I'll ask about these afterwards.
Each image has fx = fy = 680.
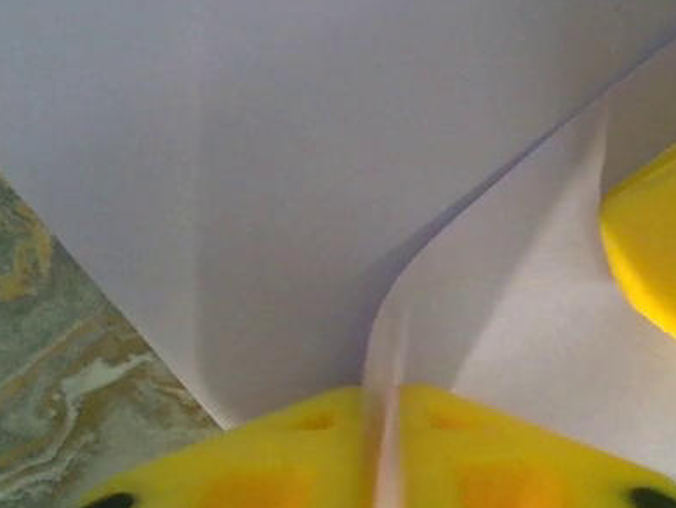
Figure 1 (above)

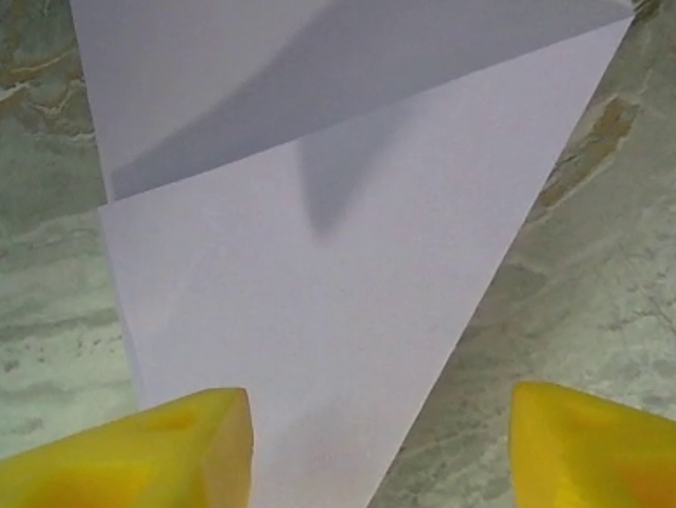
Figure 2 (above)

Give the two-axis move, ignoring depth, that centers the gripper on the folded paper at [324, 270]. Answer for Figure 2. Left: 1.0 centimeters / up: 0.0 centimeters.
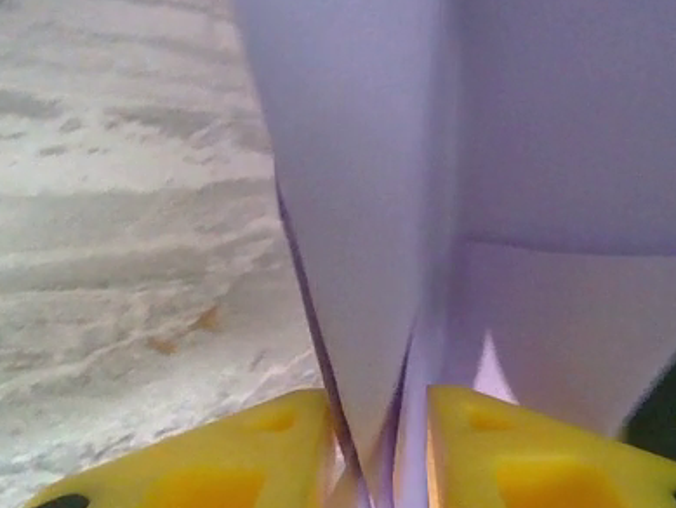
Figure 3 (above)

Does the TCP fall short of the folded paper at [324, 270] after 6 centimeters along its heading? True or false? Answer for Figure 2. False.
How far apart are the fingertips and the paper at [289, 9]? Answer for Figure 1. 5.7 centimeters.
